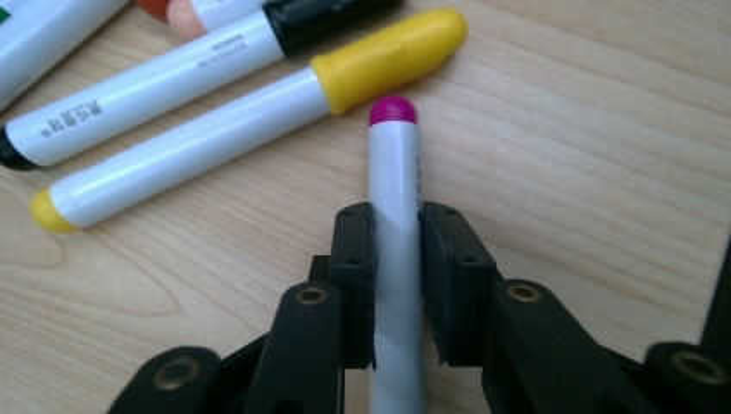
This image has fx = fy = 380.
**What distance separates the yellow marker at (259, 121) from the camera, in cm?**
10.8

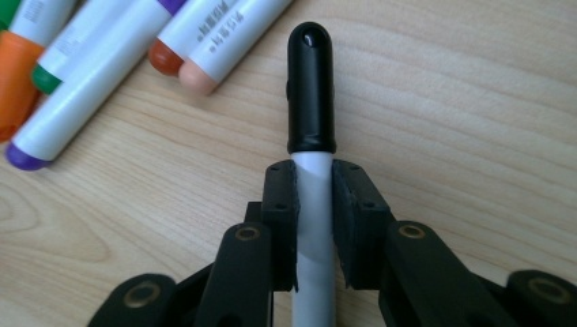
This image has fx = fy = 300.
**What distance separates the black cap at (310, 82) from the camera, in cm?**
8.7

